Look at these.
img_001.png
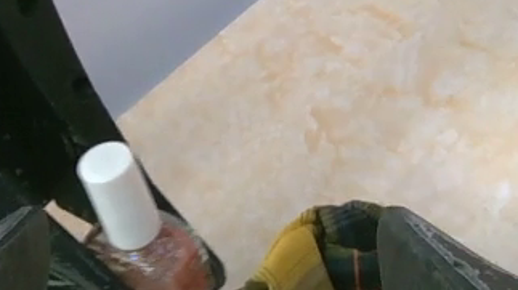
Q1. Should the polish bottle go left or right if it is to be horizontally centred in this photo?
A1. right

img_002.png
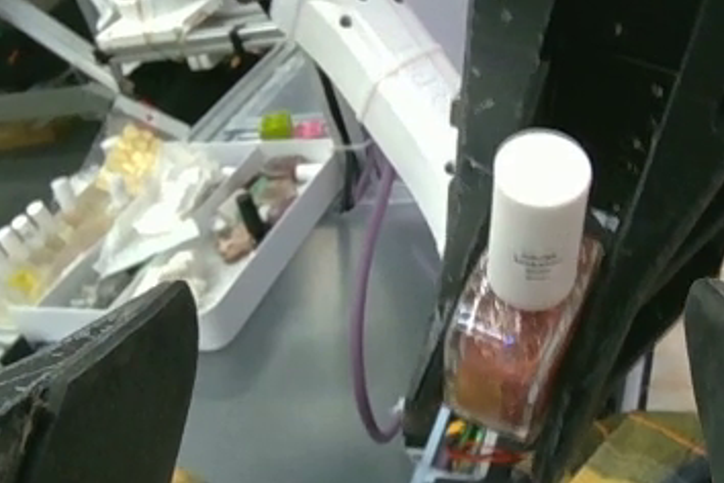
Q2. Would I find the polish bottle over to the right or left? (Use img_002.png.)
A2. right

